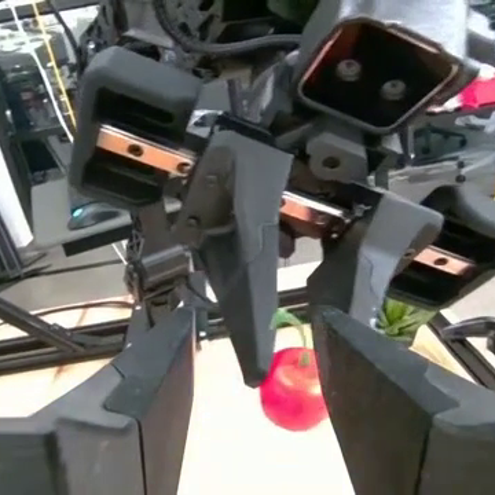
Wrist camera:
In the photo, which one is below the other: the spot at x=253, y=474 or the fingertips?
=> The spot at x=253, y=474
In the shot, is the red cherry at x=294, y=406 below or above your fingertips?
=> Below
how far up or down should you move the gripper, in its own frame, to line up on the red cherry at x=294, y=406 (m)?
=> Down 0.029 m
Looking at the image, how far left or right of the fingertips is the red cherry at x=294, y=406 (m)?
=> Right 0.011 m
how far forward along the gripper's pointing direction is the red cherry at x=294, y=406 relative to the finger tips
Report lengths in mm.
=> 5 mm
